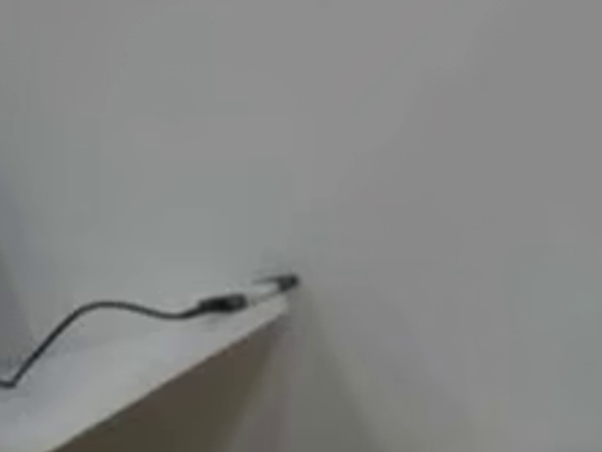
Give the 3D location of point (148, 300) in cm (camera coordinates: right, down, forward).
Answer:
(-12.7, 6.7, 83.7)

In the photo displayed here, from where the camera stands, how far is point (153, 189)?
0.82 meters

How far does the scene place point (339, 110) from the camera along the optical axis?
0.74 metres

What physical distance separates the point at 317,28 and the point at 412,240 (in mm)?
184

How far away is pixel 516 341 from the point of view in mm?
707

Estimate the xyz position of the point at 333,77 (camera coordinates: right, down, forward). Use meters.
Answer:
(0.030, -0.118, 0.737)

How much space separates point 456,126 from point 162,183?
26.3 cm

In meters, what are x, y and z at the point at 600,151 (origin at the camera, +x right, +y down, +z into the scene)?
(0.227, -0.058, 0.657)

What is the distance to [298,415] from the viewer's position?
79.6 centimetres

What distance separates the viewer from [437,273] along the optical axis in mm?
725

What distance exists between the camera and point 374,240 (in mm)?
743

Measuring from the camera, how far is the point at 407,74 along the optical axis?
2.333 feet

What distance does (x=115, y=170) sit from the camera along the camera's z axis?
830 millimetres

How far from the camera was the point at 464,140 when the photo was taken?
70.0 centimetres

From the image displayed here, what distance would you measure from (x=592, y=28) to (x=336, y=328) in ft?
1.06

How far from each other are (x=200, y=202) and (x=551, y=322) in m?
0.31

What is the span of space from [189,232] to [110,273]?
0.291ft
